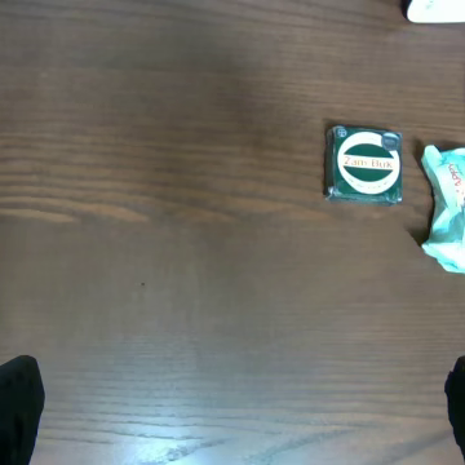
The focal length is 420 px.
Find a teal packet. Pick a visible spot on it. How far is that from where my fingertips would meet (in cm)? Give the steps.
Where the fingertips would meet: at (236, 382), depth ≈ 9.5 cm
Teal packet: at (460, 168), depth ≈ 36.9 cm
Forward = object depth − fingertip depth = 36.9 − 9.5 = 27.4 cm
Right of the fingertips ≈ 19.5 cm
Down from the fingertips ≈ -9.2 cm
Straight-line distance = √(forward² + right² + down²) = √(27.4² + 19.5² + (-9.2)²) = 34.9 cm
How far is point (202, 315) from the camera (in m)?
0.35
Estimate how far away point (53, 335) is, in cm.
34.0
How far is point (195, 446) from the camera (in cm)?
33.7
